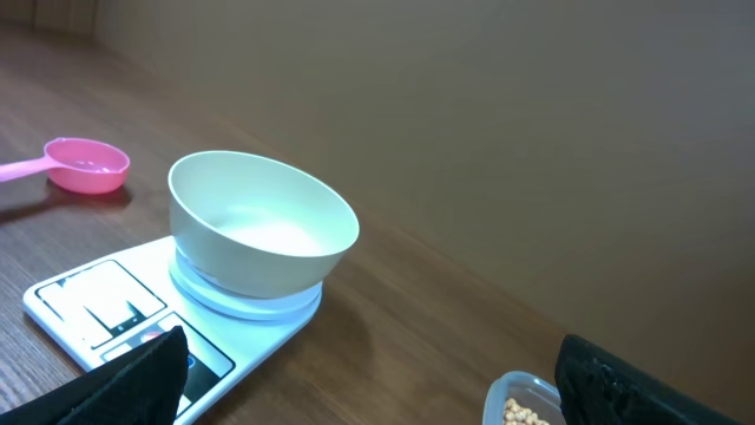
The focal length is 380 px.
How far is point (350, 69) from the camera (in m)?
0.63
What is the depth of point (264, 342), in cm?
30.0
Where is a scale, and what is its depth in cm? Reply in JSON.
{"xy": [119, 300], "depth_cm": 27.9}
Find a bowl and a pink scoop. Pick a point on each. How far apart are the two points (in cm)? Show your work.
Bowl: at (266, 226), depth ≈ 39.9 cm
Pink scoop: at (85, 164), depth ≈ 41.1 cm
Offset in the image plane ≈ 21.1 cm
Depth offset = 41.1 − 39.9 = 1.2 cm
Distance = √(offset in the image plane² + depth offset²) = √(21.1² + 1.2²) = 21.1 cm
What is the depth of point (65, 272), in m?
0.30
